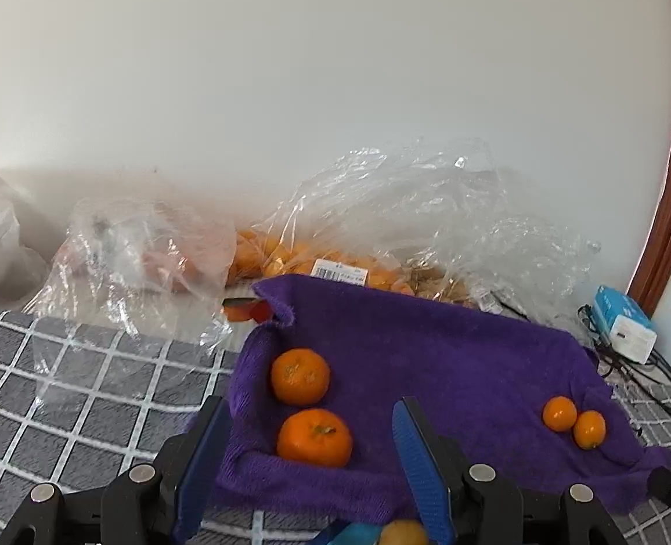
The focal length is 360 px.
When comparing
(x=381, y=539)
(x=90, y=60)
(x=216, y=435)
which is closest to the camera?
(x=216, y=435)

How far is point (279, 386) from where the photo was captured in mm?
219

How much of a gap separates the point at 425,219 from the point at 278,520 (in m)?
0.36

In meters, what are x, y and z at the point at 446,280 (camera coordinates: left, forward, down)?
(-0.126, 0.390, 0.007)

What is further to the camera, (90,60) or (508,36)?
(508,36)

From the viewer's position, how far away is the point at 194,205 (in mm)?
427

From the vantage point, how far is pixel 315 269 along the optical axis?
1.225 feet

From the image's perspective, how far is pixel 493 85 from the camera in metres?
0.40

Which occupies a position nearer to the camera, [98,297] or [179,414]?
[179,414]

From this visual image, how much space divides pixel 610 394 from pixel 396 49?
0.44 metres

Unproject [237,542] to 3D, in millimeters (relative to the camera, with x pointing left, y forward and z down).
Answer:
(48, 138, 136)

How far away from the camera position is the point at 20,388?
0.566 ft

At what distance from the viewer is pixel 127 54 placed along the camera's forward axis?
0.34m

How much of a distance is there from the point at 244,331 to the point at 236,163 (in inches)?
8.71

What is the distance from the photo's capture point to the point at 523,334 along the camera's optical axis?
0.34 metres

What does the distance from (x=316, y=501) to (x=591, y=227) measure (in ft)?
1.94

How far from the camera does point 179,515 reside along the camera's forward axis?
0.187 feet

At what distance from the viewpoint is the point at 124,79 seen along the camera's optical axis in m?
0.35

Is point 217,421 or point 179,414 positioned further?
point 179,414

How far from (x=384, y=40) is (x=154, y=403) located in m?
0.45

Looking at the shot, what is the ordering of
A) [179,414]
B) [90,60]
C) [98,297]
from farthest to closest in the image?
[90,60]
[98,297]
[179,414]

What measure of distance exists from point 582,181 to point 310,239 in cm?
44.3

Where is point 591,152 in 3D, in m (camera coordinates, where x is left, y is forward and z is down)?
(-0.409, 0.439, -0.203)
